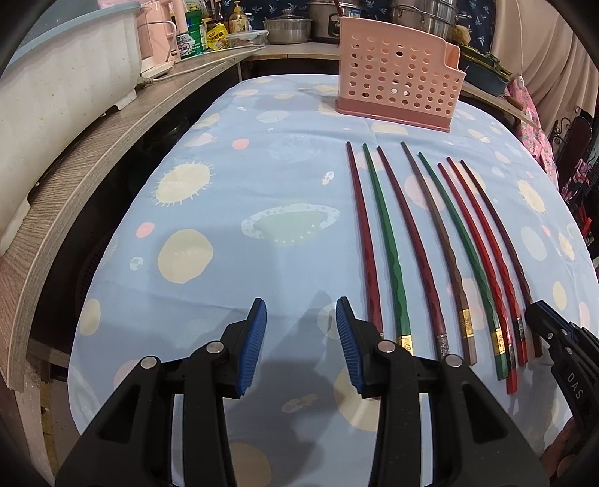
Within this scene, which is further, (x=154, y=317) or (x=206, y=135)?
(x=206, y=135)

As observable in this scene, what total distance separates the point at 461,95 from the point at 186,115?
2.805 feet

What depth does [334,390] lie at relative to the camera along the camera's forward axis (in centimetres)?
10.9

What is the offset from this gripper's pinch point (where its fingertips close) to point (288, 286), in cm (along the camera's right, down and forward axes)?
(-0.7, -0.7, 1.6)

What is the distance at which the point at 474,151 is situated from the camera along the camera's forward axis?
0.804 ft

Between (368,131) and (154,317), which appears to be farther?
(368,131)

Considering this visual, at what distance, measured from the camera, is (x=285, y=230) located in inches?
6.72

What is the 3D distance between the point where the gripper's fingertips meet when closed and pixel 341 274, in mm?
36

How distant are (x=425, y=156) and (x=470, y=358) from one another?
0.710ft

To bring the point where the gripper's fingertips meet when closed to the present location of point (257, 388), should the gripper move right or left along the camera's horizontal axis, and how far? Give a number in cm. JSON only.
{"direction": "left", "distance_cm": 2.4}

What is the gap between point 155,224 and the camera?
179 millimetres

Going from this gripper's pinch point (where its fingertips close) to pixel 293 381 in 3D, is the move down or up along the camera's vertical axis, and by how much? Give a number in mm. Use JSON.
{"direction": "down", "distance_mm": 43}

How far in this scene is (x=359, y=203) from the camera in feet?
0.603

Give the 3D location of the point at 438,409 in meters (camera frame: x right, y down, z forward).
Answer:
(0.047, 0.056, 0.052)

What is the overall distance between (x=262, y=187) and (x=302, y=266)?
0.085 metres

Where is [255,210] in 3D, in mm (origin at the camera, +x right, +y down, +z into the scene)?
(-37, -26, 183)

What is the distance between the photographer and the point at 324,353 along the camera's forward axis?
12.1cm

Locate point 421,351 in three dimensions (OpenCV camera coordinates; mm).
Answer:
(75, 68, 117)

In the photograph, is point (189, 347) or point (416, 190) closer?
point (189, 347)

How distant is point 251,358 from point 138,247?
6.00 inches

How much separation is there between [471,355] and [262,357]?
13.6 cm

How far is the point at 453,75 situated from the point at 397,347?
0.347m

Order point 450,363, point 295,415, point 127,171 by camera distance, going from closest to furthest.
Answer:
point 450,363
point 295,415
point 127,171

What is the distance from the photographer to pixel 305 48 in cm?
53.8

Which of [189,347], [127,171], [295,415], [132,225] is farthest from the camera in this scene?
[127,171]

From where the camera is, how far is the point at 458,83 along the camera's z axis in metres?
0.209

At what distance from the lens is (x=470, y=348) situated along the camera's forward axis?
110mm
